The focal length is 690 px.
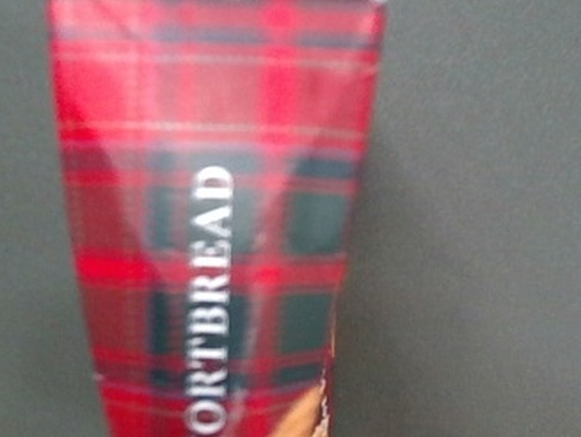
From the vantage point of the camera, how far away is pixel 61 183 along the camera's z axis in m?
0.19

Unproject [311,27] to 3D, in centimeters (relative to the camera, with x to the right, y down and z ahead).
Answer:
(0.2, -2.0, 7.8)

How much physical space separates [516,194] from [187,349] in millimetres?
129

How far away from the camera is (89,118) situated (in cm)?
7.9

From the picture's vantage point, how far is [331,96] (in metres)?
0.08

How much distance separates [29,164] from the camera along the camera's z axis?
18.9 cm

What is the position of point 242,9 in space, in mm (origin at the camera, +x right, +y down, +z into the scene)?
(-5, -22, 76)

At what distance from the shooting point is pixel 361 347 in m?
0.19

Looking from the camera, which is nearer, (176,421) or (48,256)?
(176,421)

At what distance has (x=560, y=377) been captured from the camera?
0.19m

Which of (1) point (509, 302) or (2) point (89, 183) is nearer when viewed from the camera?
(2) point (89, 183)

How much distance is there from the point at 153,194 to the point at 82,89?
0.046 feet

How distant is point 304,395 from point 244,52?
0.04 metres

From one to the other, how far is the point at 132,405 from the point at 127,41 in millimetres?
42

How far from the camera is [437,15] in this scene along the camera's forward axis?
18.0 cm

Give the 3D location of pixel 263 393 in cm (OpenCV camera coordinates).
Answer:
(-0.3, 2.1, 8.2)

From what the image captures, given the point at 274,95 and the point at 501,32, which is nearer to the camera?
the point at 274,95

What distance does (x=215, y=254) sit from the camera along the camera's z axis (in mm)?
78

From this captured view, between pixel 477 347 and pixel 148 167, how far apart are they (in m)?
0.14

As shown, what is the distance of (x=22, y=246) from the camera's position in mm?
191

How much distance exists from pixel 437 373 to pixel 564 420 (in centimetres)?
3.9
